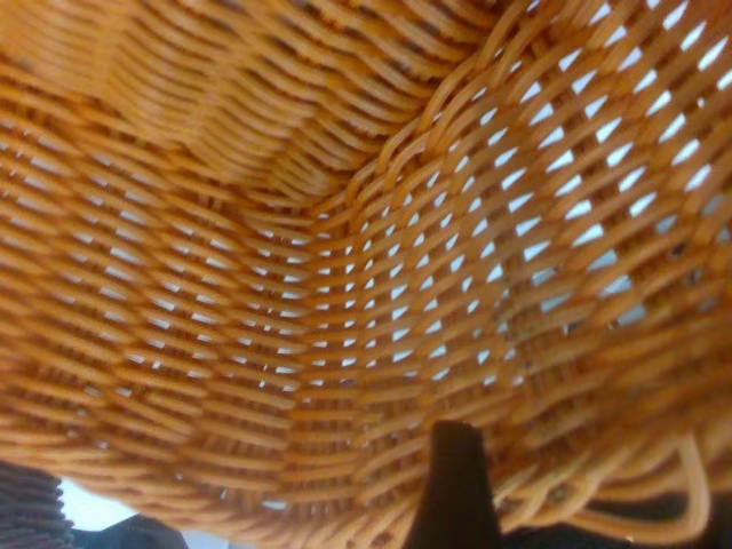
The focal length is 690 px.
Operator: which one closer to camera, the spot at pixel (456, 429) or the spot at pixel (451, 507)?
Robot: The spot at pixel (451, 507).
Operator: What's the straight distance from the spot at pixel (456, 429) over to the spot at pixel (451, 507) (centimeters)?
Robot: 2.4 cm.
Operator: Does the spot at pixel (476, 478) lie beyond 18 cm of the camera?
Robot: No.
